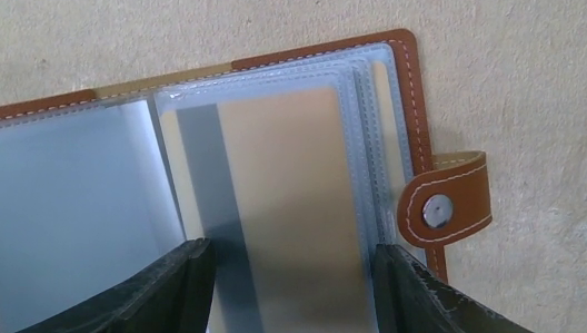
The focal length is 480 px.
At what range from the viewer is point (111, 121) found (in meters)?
0.160

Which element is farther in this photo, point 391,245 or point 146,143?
point 146,143

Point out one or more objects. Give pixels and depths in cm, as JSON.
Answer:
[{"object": "gold-orange plastic credit card", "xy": [285, 182], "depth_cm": 15.1}]

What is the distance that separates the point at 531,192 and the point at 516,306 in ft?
0.139

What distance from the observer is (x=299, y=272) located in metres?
0.158

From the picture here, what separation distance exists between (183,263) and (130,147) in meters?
0.057

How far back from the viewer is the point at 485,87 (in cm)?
15.0

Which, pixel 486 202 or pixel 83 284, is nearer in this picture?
pixel 486 202

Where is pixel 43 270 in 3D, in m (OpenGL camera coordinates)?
(-0.089, -0.037, -0.175)

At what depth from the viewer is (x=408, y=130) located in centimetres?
15.3

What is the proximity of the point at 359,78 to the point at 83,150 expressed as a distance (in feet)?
0.310

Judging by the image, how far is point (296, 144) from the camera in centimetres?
14.8

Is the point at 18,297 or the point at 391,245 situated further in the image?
the point at 18,297

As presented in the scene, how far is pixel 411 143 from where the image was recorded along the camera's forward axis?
0.154 meters

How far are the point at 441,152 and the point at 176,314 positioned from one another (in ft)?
0.317

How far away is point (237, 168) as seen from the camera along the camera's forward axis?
0.151m

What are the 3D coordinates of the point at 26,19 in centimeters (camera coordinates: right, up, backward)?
(-8.8, 4.8, -16.1)

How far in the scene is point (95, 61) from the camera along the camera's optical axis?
16.2cm
